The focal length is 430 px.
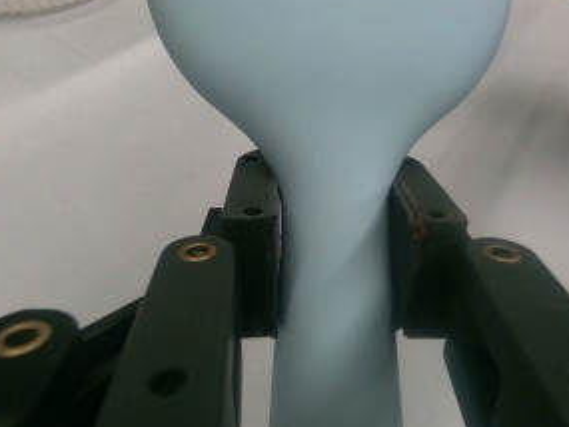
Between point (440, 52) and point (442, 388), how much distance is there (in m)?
0.13

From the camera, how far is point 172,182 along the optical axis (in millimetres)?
197

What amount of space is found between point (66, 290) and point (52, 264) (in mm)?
12

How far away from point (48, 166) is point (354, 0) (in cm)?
16.4

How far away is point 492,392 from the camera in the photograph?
66 mm

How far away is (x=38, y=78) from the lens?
0.715 feet

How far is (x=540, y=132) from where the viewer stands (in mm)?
277

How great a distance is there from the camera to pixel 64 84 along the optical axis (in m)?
0.22

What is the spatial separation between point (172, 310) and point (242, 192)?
0.03 m

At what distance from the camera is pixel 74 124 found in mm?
205

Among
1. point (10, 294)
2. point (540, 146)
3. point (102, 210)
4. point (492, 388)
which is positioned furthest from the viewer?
point (540, 146)

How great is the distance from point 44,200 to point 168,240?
5.3 centimetres

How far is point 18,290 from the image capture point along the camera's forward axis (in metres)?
0.16

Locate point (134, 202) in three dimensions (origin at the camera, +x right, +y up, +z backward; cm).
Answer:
(-6.3, 0.5, -18.7)

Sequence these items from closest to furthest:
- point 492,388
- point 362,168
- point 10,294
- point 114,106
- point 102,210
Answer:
point 492,388
point 362,168
point 10,294
point 102,210
point 114,106

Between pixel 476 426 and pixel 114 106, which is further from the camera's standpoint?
pixel 114 106

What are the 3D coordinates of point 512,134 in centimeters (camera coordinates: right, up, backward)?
(14.5, 5.0, -26.9)

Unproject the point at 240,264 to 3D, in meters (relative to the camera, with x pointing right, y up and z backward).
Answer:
(-0.008, -0.010, -0.084)

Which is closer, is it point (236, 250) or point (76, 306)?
point (236, 250)

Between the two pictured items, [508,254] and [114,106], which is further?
[114,106]

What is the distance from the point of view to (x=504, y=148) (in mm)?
259

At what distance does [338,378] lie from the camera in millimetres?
83
